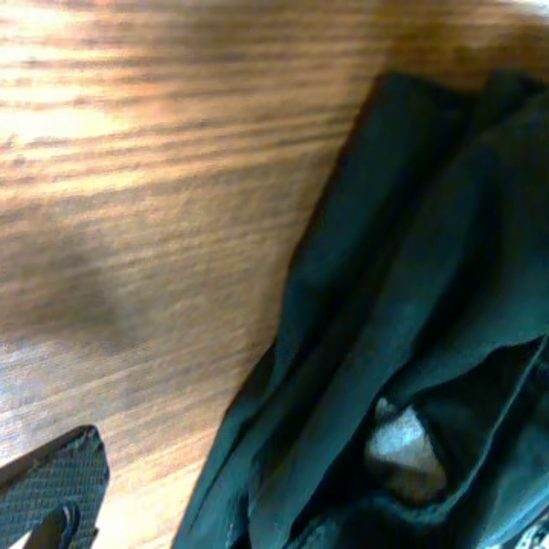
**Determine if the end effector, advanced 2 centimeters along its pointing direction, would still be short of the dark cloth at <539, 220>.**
yes

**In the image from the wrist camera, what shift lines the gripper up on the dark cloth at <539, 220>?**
About 4.2 centimeters right and 3.6 centimeters up.

